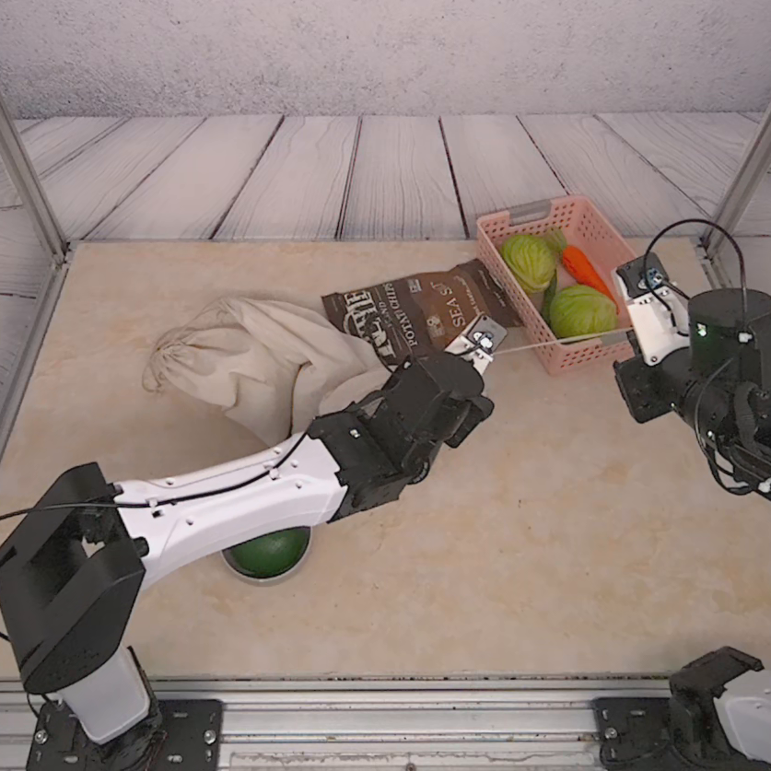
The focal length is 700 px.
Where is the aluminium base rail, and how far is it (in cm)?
(433, 731), 75.8 cm
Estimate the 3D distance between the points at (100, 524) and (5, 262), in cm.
75.6
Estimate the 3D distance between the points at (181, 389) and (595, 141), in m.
0.75
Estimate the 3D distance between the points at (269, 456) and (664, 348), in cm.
34.9
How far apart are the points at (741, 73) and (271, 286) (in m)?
0.79
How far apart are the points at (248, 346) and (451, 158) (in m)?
0.46
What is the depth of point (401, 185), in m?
1.18
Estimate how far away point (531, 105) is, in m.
1.07
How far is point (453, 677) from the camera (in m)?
0.81
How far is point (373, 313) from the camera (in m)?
1.10
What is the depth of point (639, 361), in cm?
60.9
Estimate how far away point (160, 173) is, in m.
1.17
